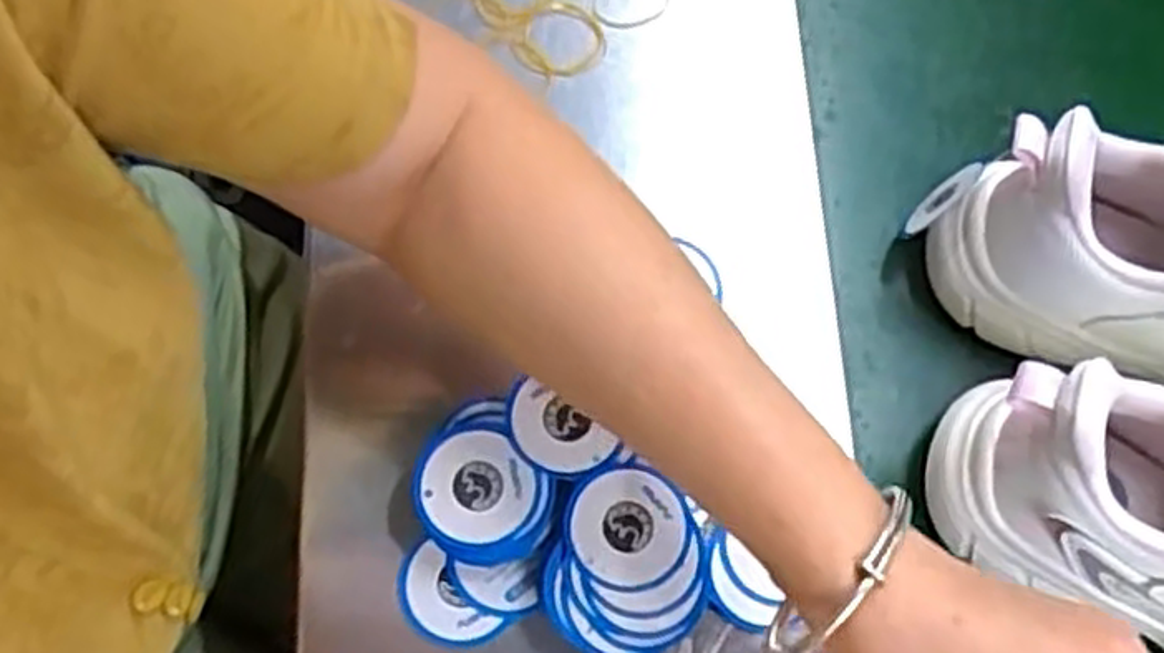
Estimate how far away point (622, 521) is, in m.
0.422
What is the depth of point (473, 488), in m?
0.427
